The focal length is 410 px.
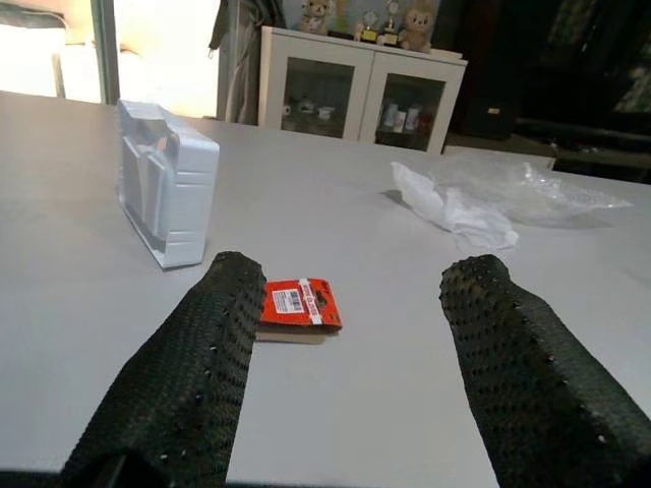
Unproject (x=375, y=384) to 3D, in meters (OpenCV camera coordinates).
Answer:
(0.032, 0.088, 0.246)

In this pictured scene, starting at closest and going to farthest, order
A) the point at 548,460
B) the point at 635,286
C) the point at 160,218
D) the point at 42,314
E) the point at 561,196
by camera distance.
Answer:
the point at 548,460, the point at 42,314, the point at 160,218, the point at 635,286, the point at 561,196

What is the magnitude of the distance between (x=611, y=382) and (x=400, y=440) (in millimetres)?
174

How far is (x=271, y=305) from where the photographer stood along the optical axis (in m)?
0.283

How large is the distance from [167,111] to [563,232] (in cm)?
50.2

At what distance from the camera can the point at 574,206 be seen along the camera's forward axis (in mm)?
534

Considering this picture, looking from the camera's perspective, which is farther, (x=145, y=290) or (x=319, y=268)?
(x=319, y=268)

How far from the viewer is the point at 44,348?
23.1 centimetres

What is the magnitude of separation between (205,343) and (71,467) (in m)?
0.022

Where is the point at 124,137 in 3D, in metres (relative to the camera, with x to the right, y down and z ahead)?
(-0.176, -0.090, 0.364)

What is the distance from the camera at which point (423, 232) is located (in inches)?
18.43

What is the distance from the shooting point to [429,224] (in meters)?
0.492

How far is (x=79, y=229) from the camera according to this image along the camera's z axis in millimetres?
353

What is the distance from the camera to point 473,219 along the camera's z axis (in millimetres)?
485

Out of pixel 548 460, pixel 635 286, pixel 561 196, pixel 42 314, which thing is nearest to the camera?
pixel 548 460

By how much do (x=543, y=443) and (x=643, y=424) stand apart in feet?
0.044

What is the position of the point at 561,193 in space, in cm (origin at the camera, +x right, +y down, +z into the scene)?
(31.2, -5.8, 52.8)

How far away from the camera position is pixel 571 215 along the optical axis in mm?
541

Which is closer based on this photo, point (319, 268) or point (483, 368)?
point (483, 368)

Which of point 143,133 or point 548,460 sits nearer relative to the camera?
point 548,460

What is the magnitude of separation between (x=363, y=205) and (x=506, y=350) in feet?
1.458

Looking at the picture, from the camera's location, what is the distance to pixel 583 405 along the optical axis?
57 mm

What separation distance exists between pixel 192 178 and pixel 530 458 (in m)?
0.274
